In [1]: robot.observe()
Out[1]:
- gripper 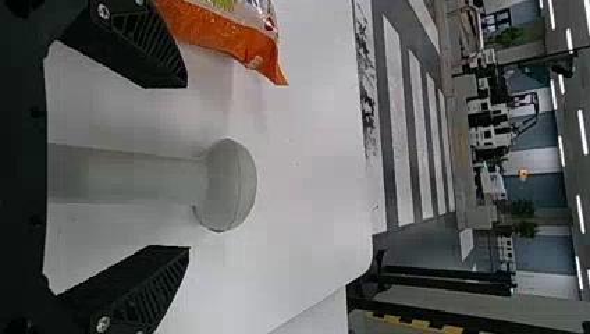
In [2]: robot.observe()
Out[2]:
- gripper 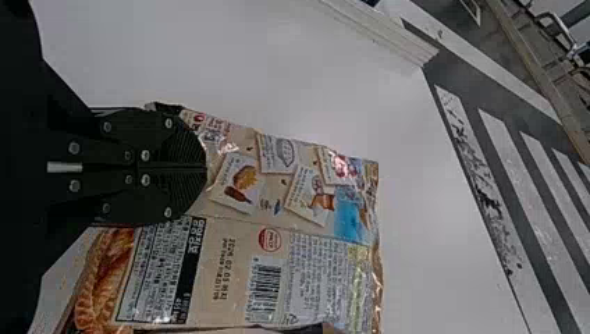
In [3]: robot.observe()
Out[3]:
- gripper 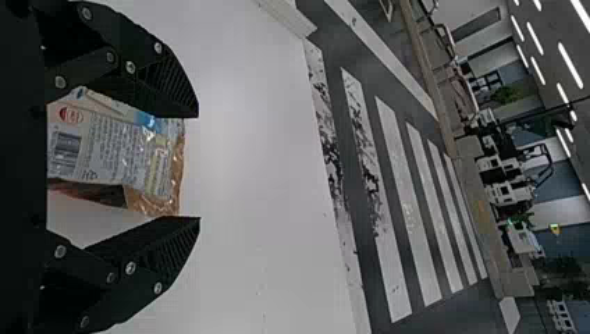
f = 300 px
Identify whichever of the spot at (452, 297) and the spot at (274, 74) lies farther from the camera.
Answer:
the spot at (452, 297)
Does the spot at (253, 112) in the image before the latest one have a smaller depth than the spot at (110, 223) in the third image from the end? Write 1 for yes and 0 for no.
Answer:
0
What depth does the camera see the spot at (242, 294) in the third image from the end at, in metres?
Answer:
0.30 meters
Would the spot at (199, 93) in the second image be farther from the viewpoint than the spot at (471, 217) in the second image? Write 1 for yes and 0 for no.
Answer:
0
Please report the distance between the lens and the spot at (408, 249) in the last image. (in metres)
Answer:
2.84 meters
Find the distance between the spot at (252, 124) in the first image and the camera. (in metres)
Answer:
0.33 meters
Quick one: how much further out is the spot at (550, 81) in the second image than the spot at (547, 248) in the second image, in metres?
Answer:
3.15 meters
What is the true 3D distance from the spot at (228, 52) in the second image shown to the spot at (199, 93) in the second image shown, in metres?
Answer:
0.08 meters
